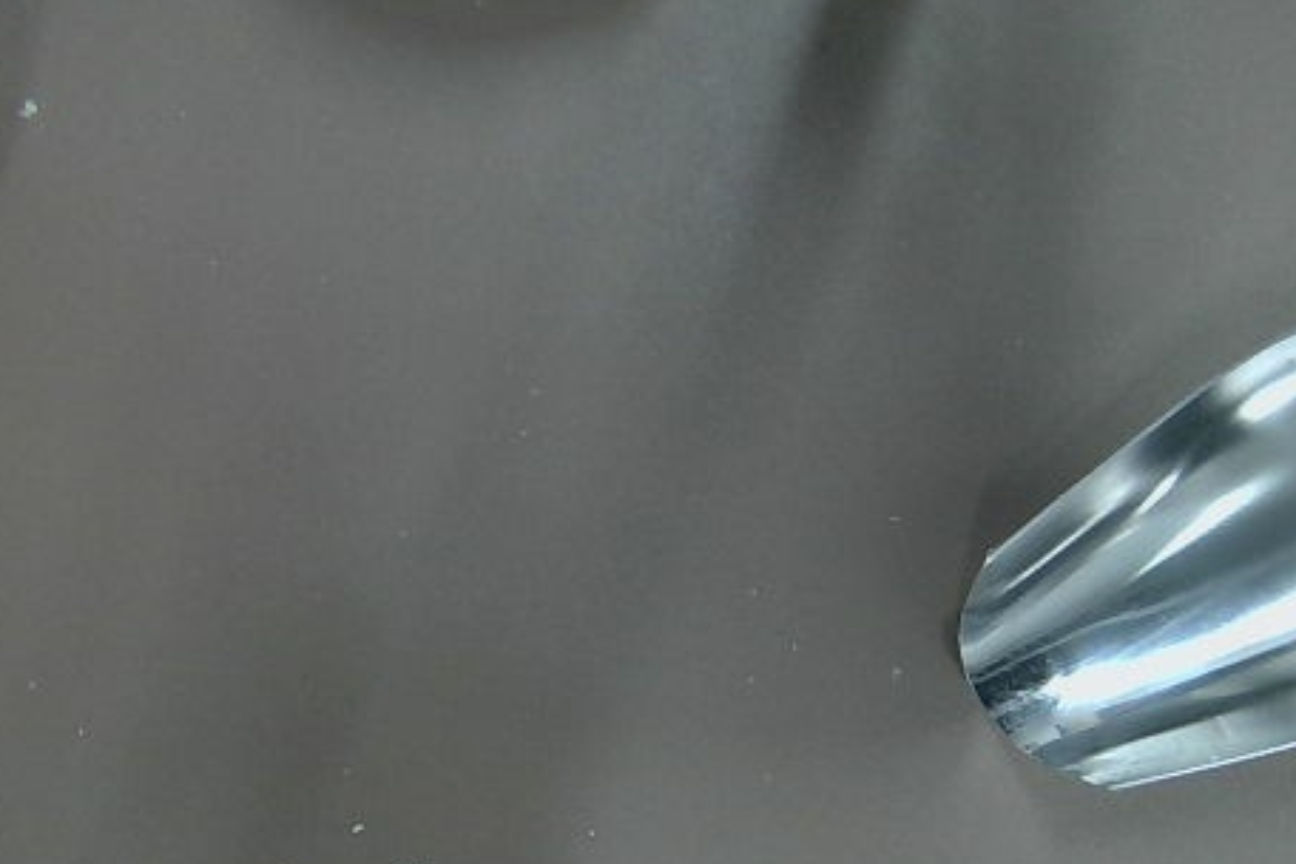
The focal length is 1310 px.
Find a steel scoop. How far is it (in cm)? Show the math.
Location: (1223, 598)
Endpoints: (1177, 409), (1269, 752)
Size in the image = sqrt((1269 - 1177)^2 + (752 - 409)^2) = 355 px
True size: about 9.2 cm
Distance = focal length * true size / size in the image = 1310 * 9.2 / 355 = 33.9 cm
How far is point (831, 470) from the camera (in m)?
0.366
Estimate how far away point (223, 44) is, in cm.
38.2
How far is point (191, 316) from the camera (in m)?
0.376
